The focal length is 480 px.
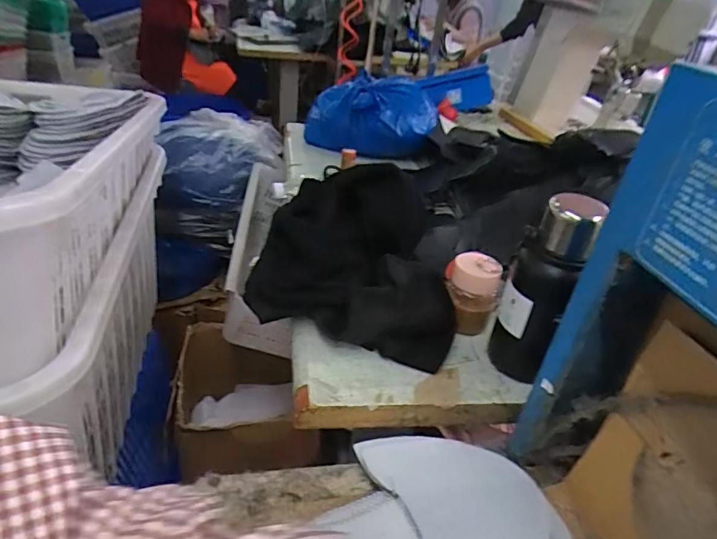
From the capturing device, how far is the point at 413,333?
643 millimetres

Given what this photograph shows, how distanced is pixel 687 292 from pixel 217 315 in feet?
3.559

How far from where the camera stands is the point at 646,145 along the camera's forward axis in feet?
1.268

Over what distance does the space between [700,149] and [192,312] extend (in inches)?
45.02

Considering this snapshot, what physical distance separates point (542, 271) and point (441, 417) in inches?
8.50

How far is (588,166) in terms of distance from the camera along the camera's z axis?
894 mm

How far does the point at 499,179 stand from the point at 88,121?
2.689ft

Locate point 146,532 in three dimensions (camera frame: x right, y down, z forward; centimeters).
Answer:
(-12.5, 15.5, 28.5)

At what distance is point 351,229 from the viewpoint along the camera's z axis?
69.5cm

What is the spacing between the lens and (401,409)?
58.3 centimetres

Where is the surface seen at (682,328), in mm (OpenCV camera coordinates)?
(295, 54, 442)

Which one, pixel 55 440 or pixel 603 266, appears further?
pixel 603 266

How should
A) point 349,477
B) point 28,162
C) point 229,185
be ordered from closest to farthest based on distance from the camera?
point 349,477 → point 28,162 → point 229,185

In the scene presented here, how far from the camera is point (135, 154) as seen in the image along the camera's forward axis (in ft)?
2.778

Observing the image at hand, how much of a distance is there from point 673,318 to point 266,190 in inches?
40.32

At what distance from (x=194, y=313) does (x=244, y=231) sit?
0.254 meters

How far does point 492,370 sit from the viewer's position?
0.643 metres

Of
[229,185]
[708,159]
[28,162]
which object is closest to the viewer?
[708,159]

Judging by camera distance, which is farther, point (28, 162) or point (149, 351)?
point (149, 351)

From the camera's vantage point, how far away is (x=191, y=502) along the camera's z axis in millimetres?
306

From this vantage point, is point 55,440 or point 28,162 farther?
point 28,162

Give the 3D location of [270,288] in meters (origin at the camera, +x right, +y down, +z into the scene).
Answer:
(-0.114, 0.025, 0.630)

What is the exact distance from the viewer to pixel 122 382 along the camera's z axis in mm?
814
